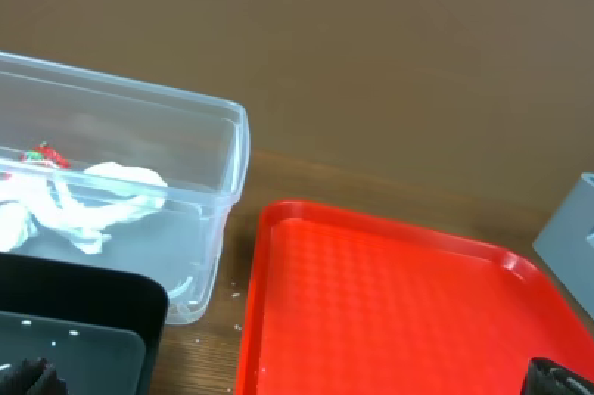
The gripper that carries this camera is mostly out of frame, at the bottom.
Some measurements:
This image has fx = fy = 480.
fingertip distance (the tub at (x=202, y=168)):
377mm
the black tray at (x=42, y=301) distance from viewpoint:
297mm
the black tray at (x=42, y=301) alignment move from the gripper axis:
156mm left; 108mm down
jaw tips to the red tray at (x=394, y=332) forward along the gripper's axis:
225mm
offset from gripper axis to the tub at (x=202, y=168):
85mm left; 89mm down
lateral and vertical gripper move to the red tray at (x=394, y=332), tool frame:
80mm right; 176mm down
